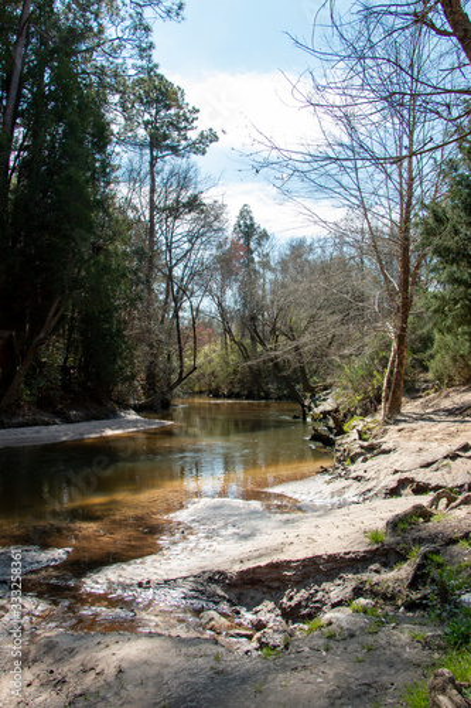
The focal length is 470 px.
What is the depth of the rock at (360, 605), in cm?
320.3
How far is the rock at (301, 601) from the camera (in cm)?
359.0
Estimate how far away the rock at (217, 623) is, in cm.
337.3
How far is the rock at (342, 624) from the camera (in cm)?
291.0
